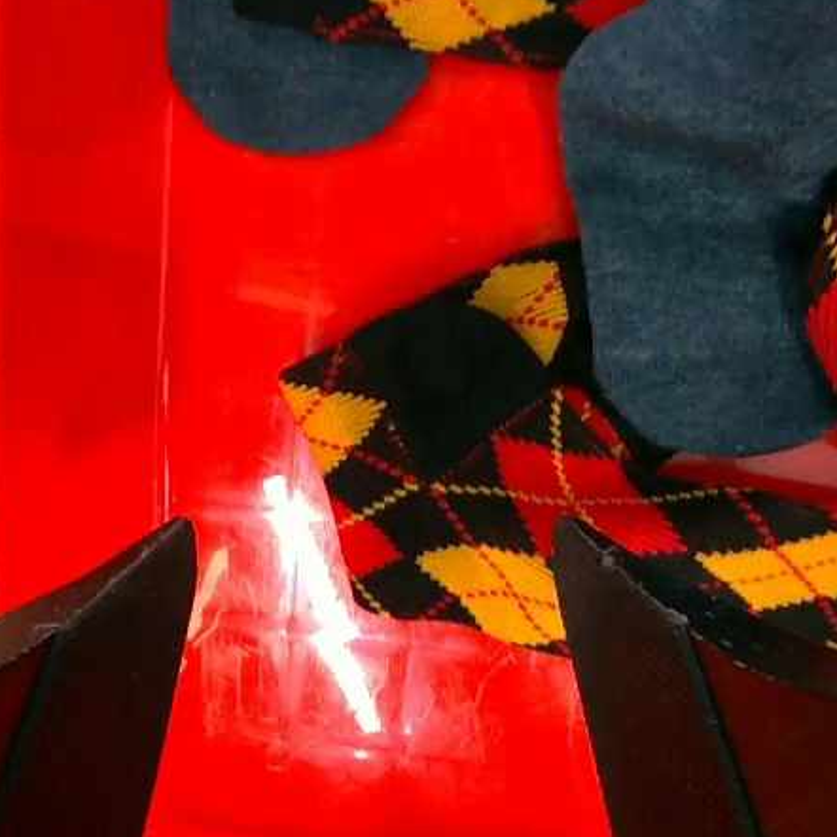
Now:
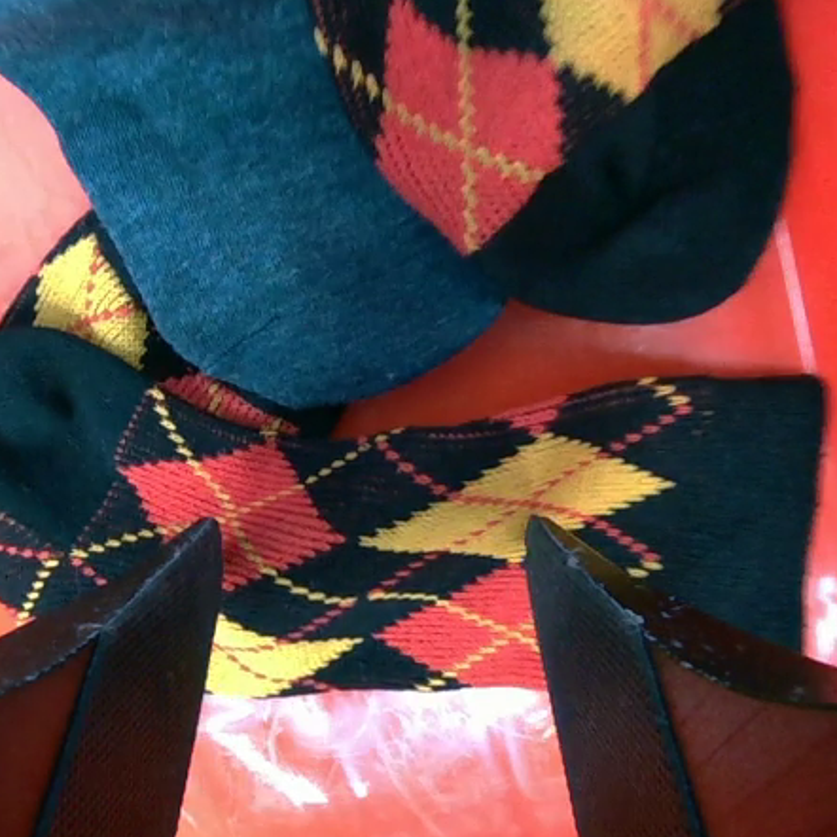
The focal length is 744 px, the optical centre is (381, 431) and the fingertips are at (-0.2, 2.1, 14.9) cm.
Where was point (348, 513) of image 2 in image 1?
[693, 531]
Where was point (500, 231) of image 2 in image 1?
out of view
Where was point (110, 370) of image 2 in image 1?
[529, 363]
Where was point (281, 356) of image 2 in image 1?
[669, 406]
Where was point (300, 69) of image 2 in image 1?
[756, 217]
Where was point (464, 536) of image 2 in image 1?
[749, 578]
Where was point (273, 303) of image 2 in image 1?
[684, 368]
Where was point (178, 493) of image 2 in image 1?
[531, 470]
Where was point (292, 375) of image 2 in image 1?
[671, 422]
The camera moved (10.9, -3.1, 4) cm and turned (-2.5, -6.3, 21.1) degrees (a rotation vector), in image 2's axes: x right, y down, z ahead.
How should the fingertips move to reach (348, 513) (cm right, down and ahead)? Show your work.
Same point in image 1: (693, 531)
Lens distortion: small
Without the rotation = (693, 531) rotated by (2.5, 6.3, -21.1) degrees = (802, 363)
Parallax in x = 802 - 348 = 454 px
Pixels from centre = 802 - 381 = 421 px
Depth = (focal length × move right - pixels from centre × move ahead) / parallax = (744 × 10.9 - 421 × 4) / 454 = (8109.6 - 1684) / 454 = 6425.6 / 454 = 14.2 cm
Right of the camera = (x - centre x) × depth / focal length = (348 - 381) × 14.2 / 744 = -0.6 cm
Down from the camera = (y - centre y) × depth / focal length = (513 - 431) × 14.2 / 744 = 1.6 cm
From the fingertips = (right, down, depth) - fingertips = (-0.6, 1.6, 14.2) - (-0.2, 2.1, 14.9) = (-0.4, -0.5, -0.7) cm
Between the fingers? yes
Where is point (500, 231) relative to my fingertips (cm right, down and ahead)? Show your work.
Same point in image 1: out of view, so can't triangulate
Depth by eye ≈ 13.0 cm
Right of the camera = (x - centre x) × depth / focal length = (500 - 381) × 13.0 / 744 = 2.1 cm
Down from the camera = (y - centre y) × depth / focal length = (231 - 431) × 13.0 / 744 = -3.5 cm
From the fingertips = (right, down, depth) - fingertips = (2.1, -3.5, 13.0) - (-0.2, 2.1, 14.9) = (2.3, -5.6, -1.9) cm
Between the fingers? no
